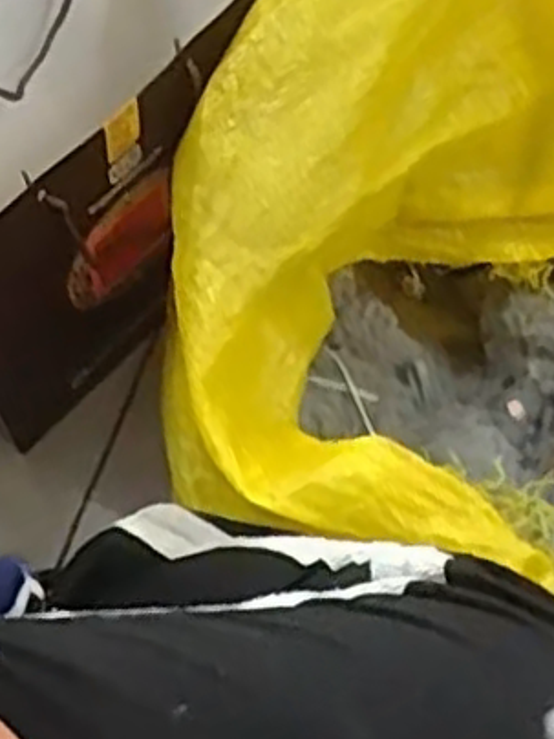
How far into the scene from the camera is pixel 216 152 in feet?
1.98

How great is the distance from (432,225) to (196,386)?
0.768 feet

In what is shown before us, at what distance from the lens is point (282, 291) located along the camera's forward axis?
0.64 metres

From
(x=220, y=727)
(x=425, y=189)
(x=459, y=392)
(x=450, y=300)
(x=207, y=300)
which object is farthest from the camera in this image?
(x=450, y=300)

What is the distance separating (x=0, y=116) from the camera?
0.70 metres

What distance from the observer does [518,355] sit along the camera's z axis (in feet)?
2.50

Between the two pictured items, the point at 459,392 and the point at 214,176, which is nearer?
the point at 214,176

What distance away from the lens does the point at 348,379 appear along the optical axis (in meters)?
0.71

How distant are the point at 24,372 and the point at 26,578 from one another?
264 millimetres

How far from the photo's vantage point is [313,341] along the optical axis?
0.66m

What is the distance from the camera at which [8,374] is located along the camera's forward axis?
0.73 m

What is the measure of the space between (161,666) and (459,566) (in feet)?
0.43

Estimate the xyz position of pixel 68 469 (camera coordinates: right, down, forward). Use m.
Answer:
(-0.157, 0.075, 0.821)

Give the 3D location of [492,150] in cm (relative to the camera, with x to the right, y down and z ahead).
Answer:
(13.6, -13.8, 70.1)

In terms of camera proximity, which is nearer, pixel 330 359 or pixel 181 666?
pixel 181 666

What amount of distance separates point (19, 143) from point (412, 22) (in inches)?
10.92

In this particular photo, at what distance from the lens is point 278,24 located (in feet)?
2.01

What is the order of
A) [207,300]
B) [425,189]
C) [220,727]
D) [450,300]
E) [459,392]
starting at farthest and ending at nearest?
[450,300], [459,392], [425,189], [207,300], [220,727]

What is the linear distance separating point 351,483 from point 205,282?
0.13 m

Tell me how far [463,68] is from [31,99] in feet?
0.92

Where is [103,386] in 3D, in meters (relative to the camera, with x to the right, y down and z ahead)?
(-0.132, 0.013, 0.827)

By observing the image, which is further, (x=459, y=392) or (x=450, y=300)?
(x=450, y=300)

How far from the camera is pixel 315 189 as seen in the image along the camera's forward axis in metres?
0.59
